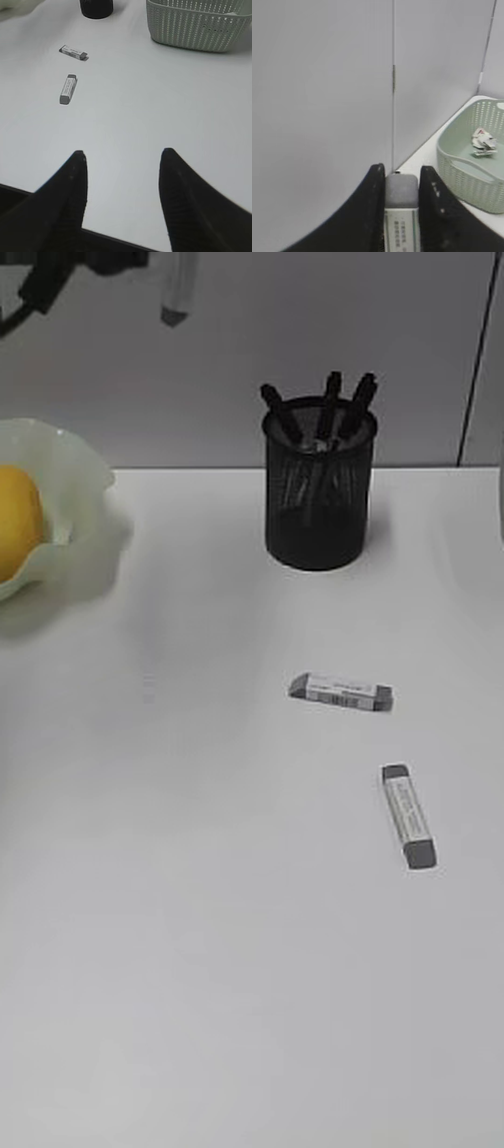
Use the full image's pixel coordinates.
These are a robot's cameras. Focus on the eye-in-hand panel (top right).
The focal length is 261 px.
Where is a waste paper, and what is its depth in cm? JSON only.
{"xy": [484, 143], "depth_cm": 53.1}
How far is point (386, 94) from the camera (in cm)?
40.0
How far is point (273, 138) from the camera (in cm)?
26.7
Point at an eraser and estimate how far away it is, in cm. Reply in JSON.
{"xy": [401, 212], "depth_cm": 9.9}
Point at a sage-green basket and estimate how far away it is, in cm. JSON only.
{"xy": [460, 173], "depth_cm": 40.2}
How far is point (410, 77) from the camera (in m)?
0.437
